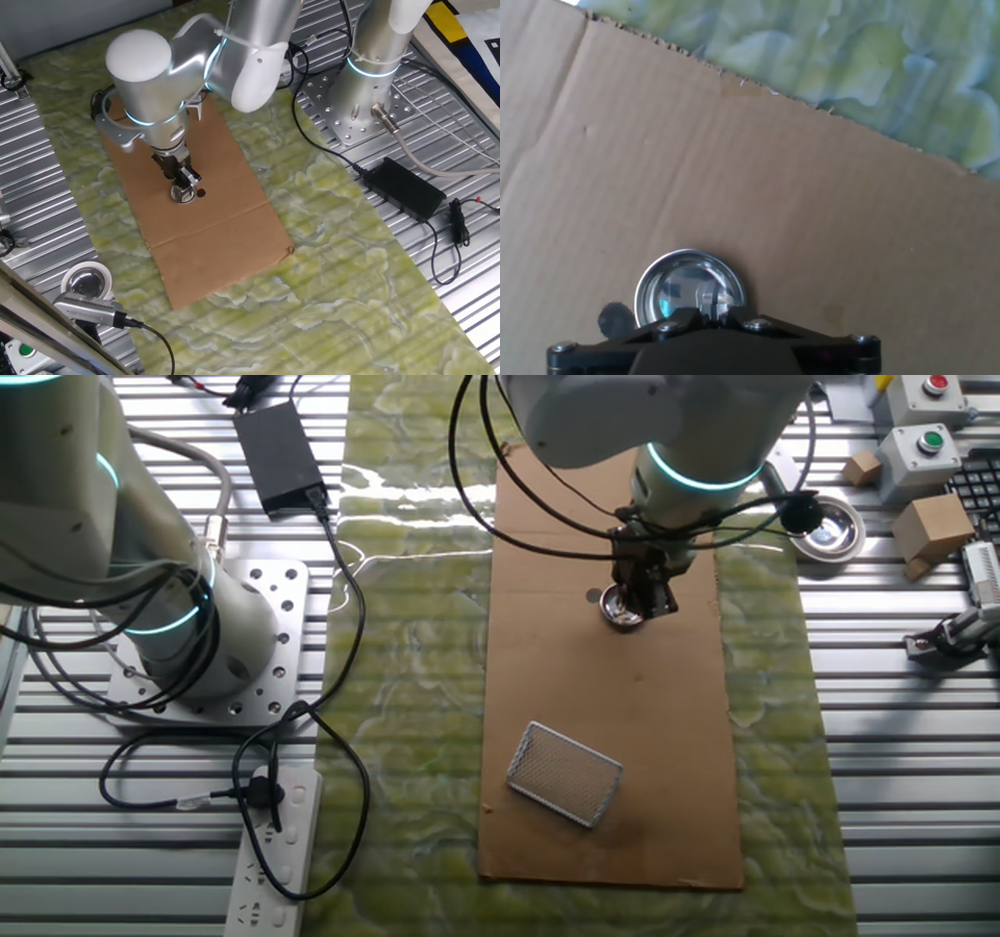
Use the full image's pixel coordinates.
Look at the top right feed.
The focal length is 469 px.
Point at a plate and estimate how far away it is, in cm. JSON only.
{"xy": [689, 295], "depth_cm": 25.4}
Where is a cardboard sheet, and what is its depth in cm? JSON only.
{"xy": [698, 157], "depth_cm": 26.4}
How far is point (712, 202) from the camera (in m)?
0.265
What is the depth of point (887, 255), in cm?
26.6
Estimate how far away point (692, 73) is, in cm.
26.3
